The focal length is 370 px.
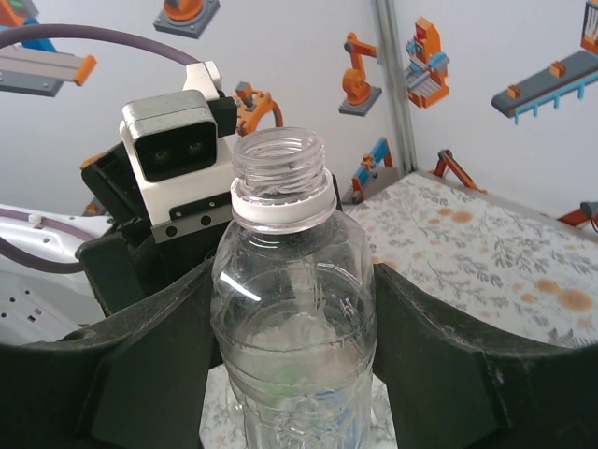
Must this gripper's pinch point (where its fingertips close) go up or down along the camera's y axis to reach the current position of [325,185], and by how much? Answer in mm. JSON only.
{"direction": "up", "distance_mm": 31}

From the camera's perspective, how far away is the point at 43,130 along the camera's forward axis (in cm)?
62.4

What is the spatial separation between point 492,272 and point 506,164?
0.839ft

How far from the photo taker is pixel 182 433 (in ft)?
0.331

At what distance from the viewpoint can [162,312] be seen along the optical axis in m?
0.090

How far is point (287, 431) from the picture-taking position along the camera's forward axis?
13.1 cm

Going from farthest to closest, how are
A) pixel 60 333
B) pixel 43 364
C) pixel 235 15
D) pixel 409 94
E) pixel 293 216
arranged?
pixel 409 94 → pixel 235 15 → pixel 60 333 → pixel 293 216 → pixel 43 364

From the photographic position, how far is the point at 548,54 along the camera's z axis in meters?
0.572

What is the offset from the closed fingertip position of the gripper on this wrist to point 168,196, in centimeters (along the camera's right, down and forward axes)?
(-7.2, -3.4, 5.5)

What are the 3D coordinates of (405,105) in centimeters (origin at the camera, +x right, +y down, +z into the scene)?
(25.9, -29.2, 91.0)

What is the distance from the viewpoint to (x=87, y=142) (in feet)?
2.164

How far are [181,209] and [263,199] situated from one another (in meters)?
0.115

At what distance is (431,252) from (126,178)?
592 millimetres

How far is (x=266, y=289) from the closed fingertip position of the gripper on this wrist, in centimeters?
3.4

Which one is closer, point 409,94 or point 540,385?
point 540,385

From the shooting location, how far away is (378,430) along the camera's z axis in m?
0.471

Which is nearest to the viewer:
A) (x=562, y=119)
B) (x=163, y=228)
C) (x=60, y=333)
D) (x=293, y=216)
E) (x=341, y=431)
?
(x=293, y=216)

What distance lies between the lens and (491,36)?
63.9 cm

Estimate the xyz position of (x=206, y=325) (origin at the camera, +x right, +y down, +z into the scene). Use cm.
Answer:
(-3.2, 3.5, 12.5)

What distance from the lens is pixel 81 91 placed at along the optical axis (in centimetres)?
62.5

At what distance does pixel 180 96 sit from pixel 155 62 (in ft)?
1.834

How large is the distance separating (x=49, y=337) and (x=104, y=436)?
1.525 ft

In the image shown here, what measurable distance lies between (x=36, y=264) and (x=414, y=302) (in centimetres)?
33.7

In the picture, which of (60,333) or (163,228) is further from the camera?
(60,333)

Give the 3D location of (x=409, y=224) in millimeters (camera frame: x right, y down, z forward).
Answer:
(235, 2, 793)

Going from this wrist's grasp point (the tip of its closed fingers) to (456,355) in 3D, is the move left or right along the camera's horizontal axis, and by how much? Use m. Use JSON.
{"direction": "right", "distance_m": 0.031}

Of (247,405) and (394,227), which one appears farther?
(394,227)
